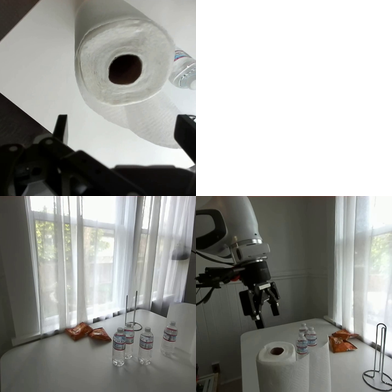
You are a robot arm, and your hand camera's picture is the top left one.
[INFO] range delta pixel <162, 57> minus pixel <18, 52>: -27.0 centimeters
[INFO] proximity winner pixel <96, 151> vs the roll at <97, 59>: the roll at <97, 59>
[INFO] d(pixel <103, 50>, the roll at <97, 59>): 1.4 centimeters
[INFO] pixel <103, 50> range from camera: 24.6 centimeters
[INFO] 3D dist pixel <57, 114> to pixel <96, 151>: 22.5 centimeters
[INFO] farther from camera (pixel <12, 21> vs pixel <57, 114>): pixel <12, 21>
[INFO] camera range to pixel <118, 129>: 71.5 centimeters
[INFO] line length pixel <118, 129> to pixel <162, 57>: 48.7 centimeters
